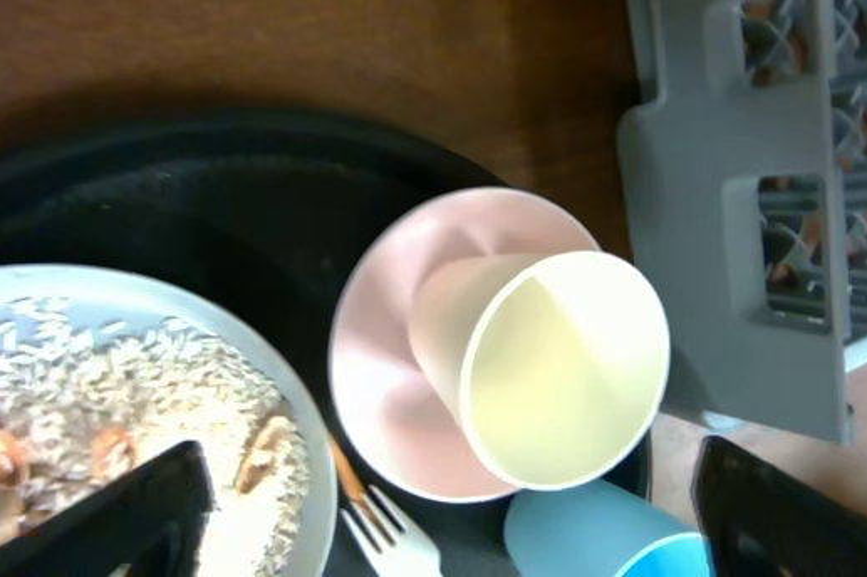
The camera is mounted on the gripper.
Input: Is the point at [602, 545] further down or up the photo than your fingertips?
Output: down
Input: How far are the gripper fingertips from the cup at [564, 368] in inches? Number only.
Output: 4.7
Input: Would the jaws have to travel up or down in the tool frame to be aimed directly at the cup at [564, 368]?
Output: down
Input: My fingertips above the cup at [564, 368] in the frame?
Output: no
